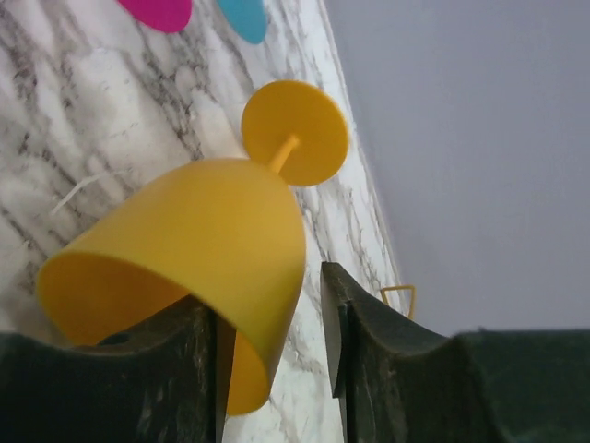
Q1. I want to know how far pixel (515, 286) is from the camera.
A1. 53.8 cm

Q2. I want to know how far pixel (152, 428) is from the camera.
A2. 6.1 cm

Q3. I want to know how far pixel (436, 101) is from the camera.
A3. 48.0 cm

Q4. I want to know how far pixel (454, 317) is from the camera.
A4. 59.5 cm

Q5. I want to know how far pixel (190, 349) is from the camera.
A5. 7.5 cm

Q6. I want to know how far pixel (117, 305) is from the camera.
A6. 13.4 cm

